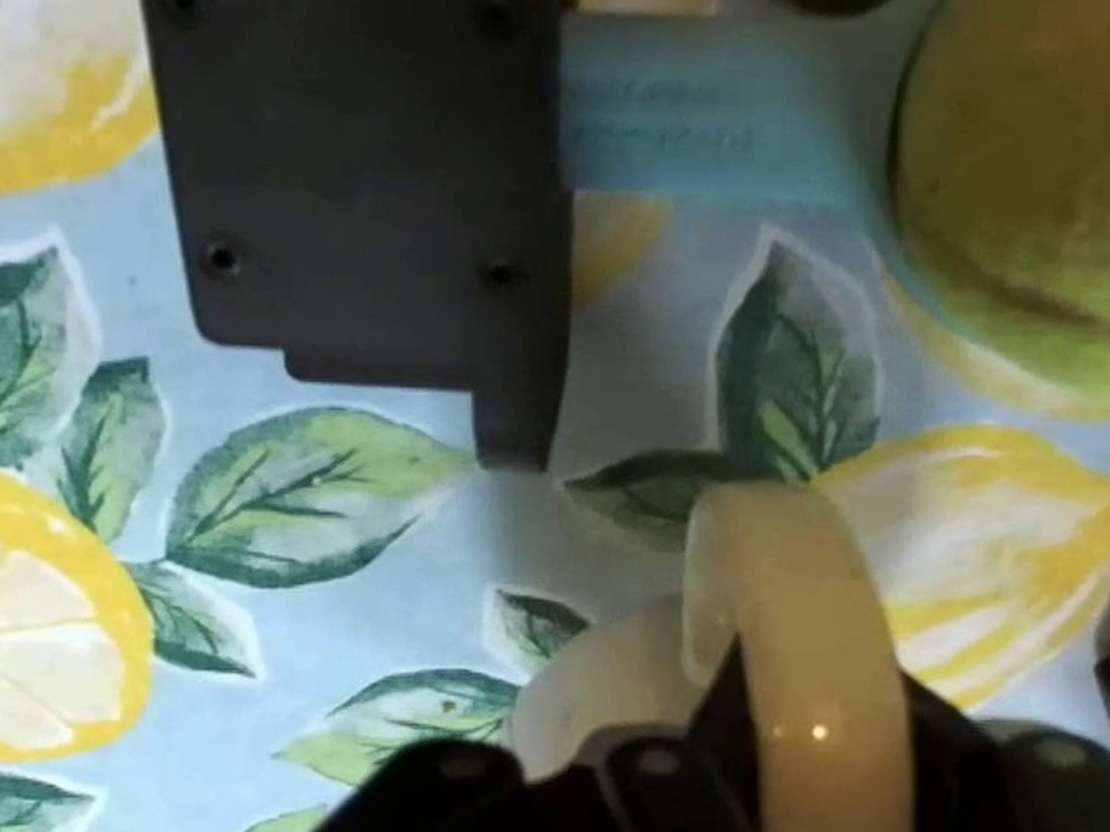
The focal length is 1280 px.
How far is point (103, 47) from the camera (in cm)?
19.0
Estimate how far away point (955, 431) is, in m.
0.233
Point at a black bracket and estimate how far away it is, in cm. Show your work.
Location: (353, 30)
Opposite edges: (173, 190), (566, 190)
Apparent size = 566 − 173 = 393 px
Physical size ≈ 4.8 cm
Distance = focal length × physical size / apparent size = 1280 × 4.8 / 393 = 15.6 cm
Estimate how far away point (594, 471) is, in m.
0.237
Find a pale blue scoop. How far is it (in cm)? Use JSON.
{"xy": [718, 109], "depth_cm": 16.3}
